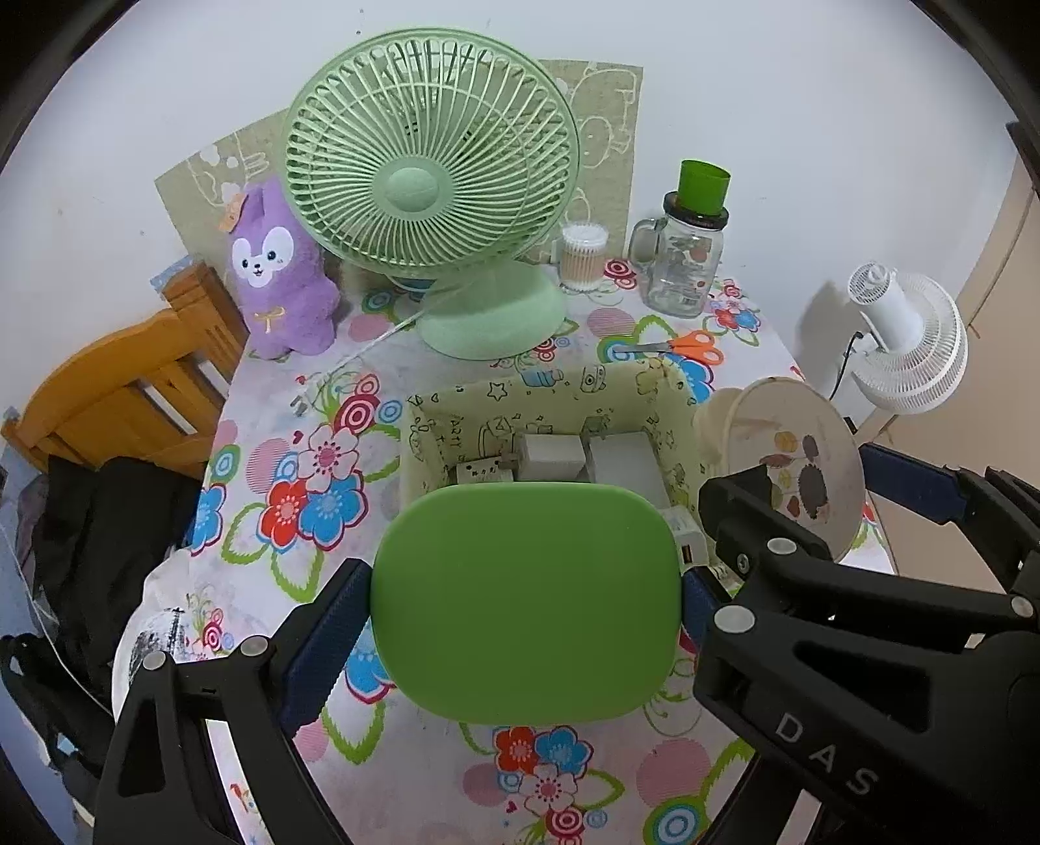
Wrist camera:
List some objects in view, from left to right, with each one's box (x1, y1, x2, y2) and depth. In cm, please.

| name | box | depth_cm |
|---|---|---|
| purple plush toy | [229, 179, 339, 359] | 37.5 |
| green desk fan | [283, 28, 579, 359] | 19.2 |
| fabric storage basket | [401, 358, 710, 515] | 29.2 |
| white box | [516, 434, 586, 481] | 29.5 |
| cotton swab container | [560, 223, 608, 291] | 42.7 |
| white box | [586, 430, 671, 510] | 30.4 |
| orange scissors | [619, 330, 724, 366] | 42.1 |
| glass mason jar mug | [629, 192, 729, 318] | 36.0 |

